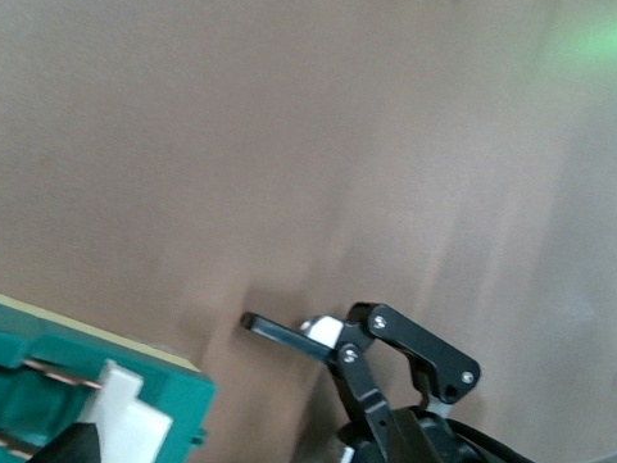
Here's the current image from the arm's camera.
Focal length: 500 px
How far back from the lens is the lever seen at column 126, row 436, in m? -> 0.147
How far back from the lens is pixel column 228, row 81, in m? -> 0.204
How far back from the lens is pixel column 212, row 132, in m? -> 0.202
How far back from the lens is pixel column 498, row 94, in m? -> 0.313
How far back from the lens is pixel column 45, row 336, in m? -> 0.141
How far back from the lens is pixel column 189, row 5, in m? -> 0.191
